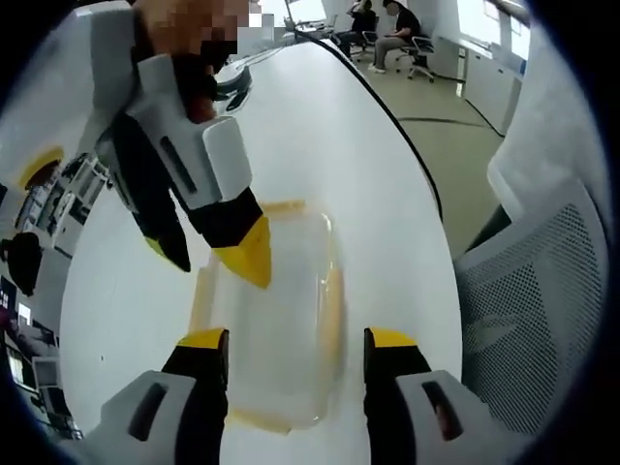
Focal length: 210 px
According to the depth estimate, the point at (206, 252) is 26 cm from the camera.
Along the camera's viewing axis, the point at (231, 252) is 9 cm out.
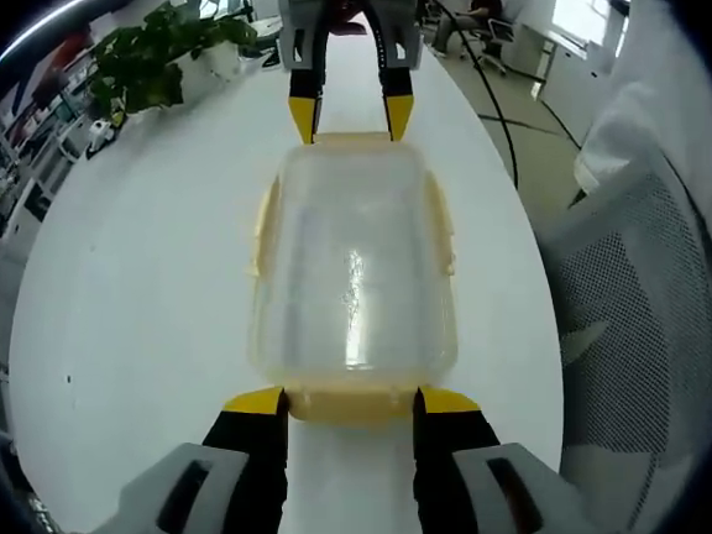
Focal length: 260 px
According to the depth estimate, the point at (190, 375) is 18 cm from the camera.
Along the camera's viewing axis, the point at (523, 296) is 20 cm out.
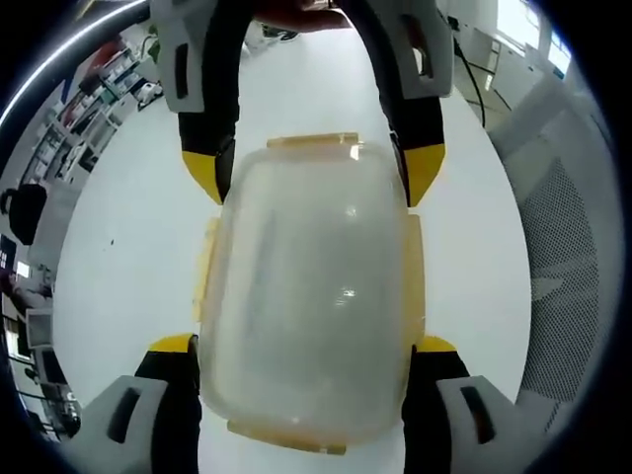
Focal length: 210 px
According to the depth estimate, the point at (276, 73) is 32 cm from the camera.
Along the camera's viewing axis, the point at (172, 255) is 20 cm out.
